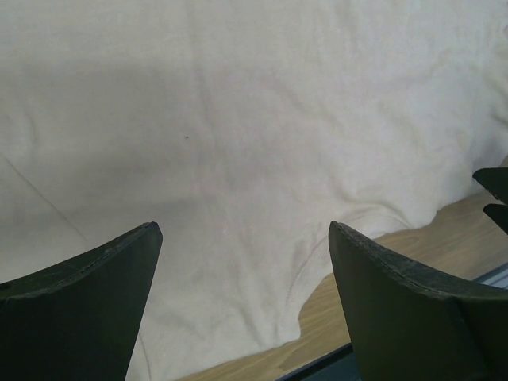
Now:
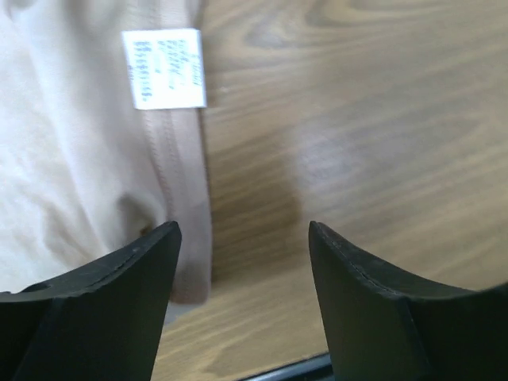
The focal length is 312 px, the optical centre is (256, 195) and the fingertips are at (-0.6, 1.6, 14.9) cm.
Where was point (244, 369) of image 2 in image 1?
[295, 365]
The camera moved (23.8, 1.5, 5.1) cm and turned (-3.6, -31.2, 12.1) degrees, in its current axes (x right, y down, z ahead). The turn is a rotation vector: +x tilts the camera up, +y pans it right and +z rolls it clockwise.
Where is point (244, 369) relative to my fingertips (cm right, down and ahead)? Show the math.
Same point in image 1: (295, 365)
Lens distortion: small
Without the rotation = (295, 365) rotated by (3.6, 31.2, -12.1) degrees = (544, 350)
Parallax in x = 544 - 244 = 300 px
Pixels from centre = 544 - 256 = 288 px
Depth = (focal length · move right - pixels from centre · move ahead) / parallax = (312 · 23.8 - 288 · 5.1) / 300 = (7425.6 - 1468.8) / 300 = 5956.8 / 300 = 19.9 cm
Right of the camera ≈ -0.8 cm
Down from the camera ≈ 11.3 cm
Offset = (right, down, depth) - fingertips = (-0.8, 11.3, 19.9) - (-0.6, 1.6, 14.9) = (-0.2, 9.7, 5.0) cm
If I closed now, would that point be between the fingertips? no
